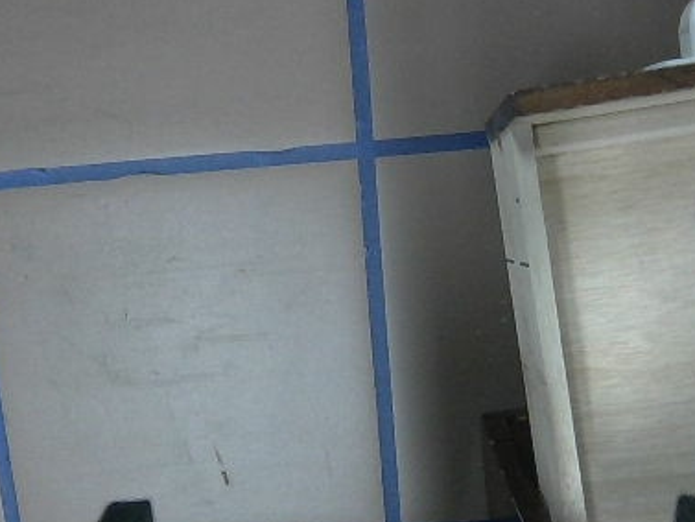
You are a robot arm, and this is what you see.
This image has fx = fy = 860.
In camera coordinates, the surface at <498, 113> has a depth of 353 mm.
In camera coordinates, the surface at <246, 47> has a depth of 493 mm.
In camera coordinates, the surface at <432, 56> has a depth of 492 mm.
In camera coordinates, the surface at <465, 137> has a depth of 497 mm.
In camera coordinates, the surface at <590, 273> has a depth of 386 mm.
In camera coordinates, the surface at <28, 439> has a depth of 528 mm.
